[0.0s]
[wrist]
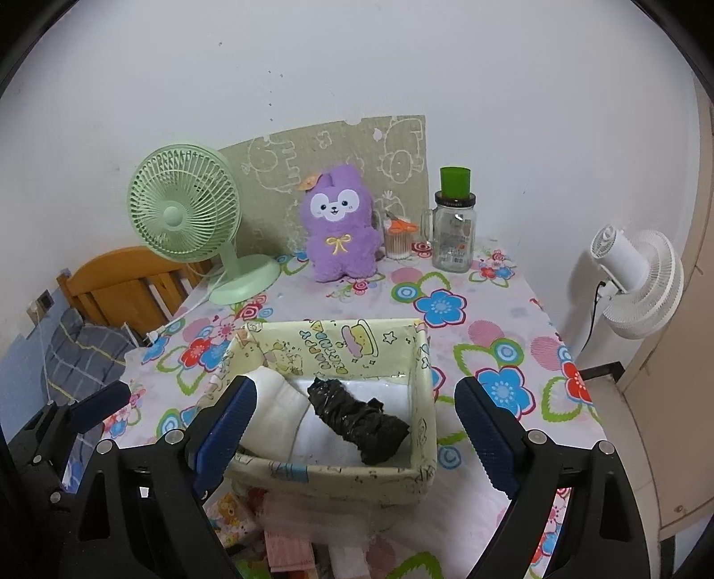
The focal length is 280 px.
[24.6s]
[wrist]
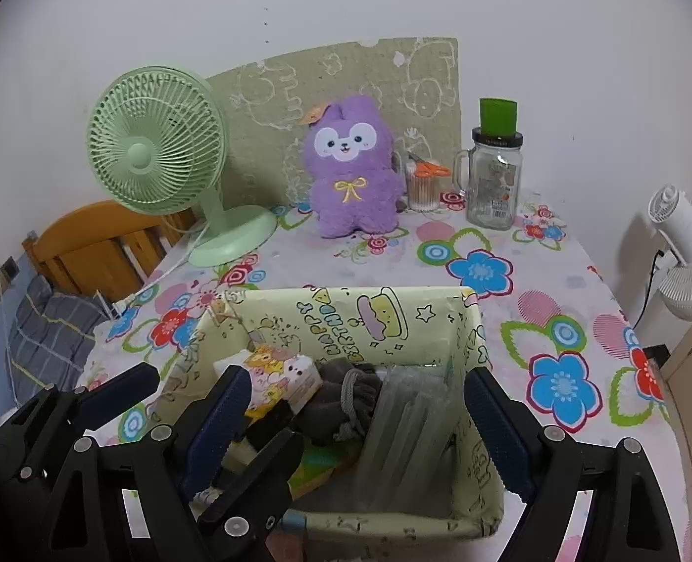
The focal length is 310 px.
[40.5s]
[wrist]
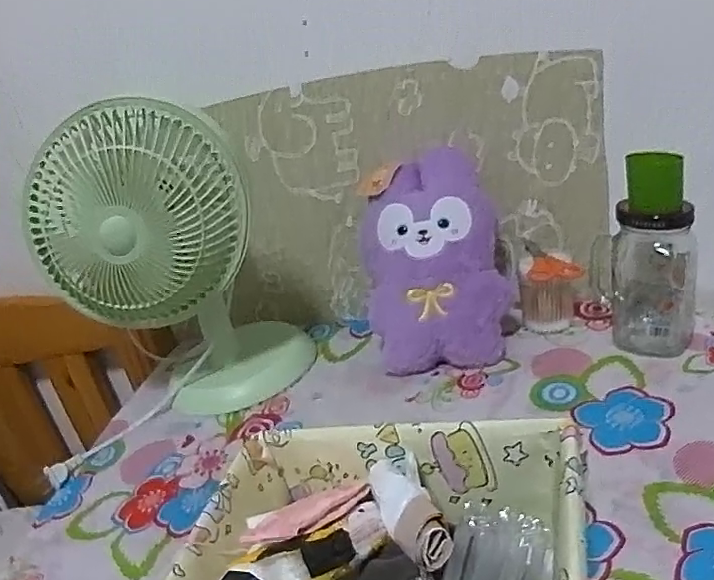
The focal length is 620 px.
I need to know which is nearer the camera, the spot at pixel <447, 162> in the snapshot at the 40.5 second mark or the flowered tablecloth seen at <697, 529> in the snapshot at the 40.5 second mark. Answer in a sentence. In the comparison between the spot at pixel <447, 162> in the snapshot at the 40.5 second mark and the flowered tablecloth seen at <697, 529> in the snapshot at the 40.5 second mark, the closer to the camera is the flowered tablecloth seen at <697, 529> in the snapshot at the 40.5 second mark.
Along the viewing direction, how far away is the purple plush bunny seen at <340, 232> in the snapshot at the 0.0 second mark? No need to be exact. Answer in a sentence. The purple plush bunny seen at <340, 232> in the snapshot at the 0.0 second mark lies at roughly 18 inches from the camera.
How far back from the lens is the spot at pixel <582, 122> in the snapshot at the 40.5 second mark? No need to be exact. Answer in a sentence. The image puts the spot at pixel <582, 122> in the snapshot at the 40.5 second mark at a depth of 23 inches.
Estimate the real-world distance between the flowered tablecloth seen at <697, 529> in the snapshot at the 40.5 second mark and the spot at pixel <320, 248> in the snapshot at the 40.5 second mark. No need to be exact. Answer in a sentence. From the flowered tablecloth seen at <697, 529> in the snapshot at the 40.5 second mark to the spot at pixel <320, 248> in the snapshot at the 40.5 second mark it is 20 inches.
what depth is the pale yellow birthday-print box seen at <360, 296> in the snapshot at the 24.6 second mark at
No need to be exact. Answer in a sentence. From the lens, the pale yellow birthday-print box seen at <360, 296> in the snapshot at the 24.6 second mark is about 8 inches away.
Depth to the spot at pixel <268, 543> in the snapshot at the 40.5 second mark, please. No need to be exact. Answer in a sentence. The camera's distance to the spot at pixel <268, 543> in the snapshot at the 40.5 second mark comes out to 11 inches.
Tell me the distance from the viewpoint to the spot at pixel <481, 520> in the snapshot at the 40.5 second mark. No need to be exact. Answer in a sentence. Relative to the camera, the spot at pixel <481, 520> in the snapshot at the 40.5 second mark sits at a depth of 11 inches.
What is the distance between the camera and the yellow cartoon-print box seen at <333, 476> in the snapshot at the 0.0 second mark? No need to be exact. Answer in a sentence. Along the camera's viewing axis, the yellow cartoon-print box seen at <333, 476> in the snapshot at the 0.0 second mark is 6 inches out.
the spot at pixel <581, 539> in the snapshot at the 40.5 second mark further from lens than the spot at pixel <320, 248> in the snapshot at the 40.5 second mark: No
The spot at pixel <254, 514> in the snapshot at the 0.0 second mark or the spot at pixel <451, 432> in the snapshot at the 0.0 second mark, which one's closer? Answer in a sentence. Of the spot at pixel <451, 432> in the snapshot at the 0.0 second mark and the spot at pixel <254, 514> in the snapshot at the 0.0 second mark, the one in front from the camera's view is the spot at pixel <254, 514> in the snapshot at the 0.0 second mark.
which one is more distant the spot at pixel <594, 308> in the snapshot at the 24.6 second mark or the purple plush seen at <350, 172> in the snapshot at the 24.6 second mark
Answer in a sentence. Of the spot at pixel <594, 308> in the snapshot at the 24.6 second mark and the purple plush seen at <350, 172> in the snapshot at the 24.6 second mark, the one sitting further away is the purple plush seen at <350, 172> in the snapshot at the 24.6 second mark.
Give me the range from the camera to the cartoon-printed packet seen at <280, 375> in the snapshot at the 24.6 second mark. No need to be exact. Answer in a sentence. The camera is separated from the cartoon-printed packet seen at <280, 375> in the snapshot at the 24.6 second mark by 7 inches.
